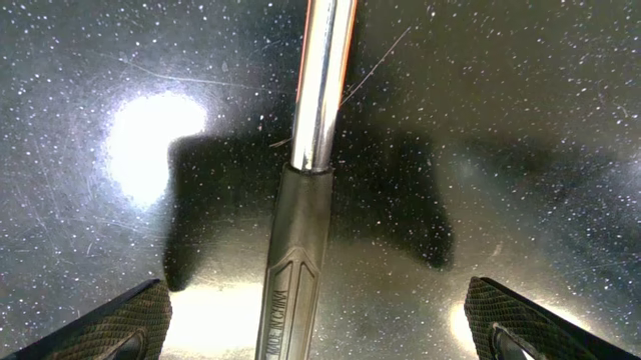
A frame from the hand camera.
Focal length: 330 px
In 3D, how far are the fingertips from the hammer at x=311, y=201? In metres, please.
0.031 metres.

